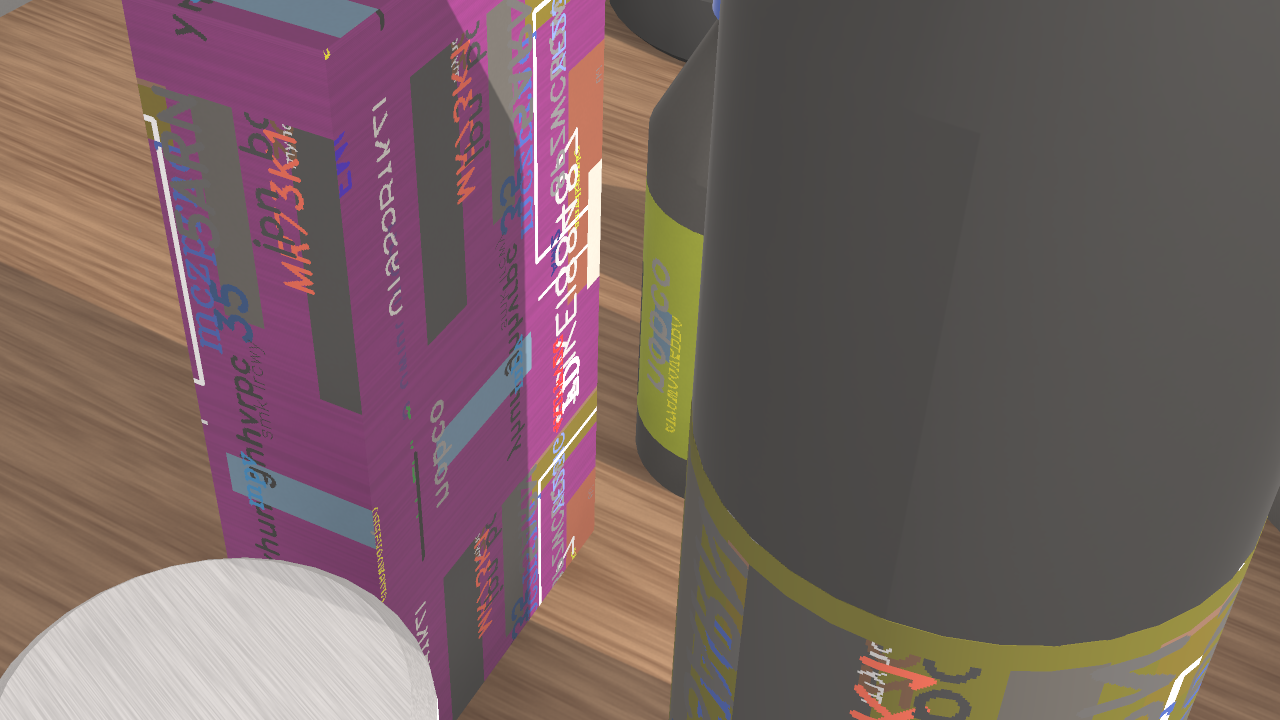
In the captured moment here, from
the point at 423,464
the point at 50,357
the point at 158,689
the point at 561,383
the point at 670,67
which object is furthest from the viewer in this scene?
the point at 670,67

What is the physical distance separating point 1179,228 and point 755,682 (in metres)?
0.10

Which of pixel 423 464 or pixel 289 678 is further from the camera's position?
pixel 423 464

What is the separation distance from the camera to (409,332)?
308 millimetres

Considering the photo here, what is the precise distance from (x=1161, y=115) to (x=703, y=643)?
0.407ft

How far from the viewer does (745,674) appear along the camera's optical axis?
0.817 ft

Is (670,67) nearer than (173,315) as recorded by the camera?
No

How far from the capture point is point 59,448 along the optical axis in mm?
463

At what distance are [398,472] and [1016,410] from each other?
6.32 inches

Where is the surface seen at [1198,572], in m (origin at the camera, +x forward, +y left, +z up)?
(0.218, -0.075, -0.028)

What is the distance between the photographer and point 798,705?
0.24m

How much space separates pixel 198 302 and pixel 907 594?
15.2cm

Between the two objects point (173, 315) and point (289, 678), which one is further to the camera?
point (173, 315)

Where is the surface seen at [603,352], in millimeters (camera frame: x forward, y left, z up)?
(504, 11, 2)

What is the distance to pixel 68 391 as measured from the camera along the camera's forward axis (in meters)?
0.48

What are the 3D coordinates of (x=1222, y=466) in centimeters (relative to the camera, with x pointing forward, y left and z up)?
(20.3, -7.3, -1.3)

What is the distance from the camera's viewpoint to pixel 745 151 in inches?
7.91

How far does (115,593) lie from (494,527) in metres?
0.11

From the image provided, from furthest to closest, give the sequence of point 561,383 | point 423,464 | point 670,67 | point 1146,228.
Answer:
point 670,67 → point 561,383 → point 423,464 → point 1146,228

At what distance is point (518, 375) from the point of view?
36.3 centimetres

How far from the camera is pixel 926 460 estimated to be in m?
0.20

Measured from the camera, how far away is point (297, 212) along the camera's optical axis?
0.28 metres

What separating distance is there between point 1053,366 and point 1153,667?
65 mm
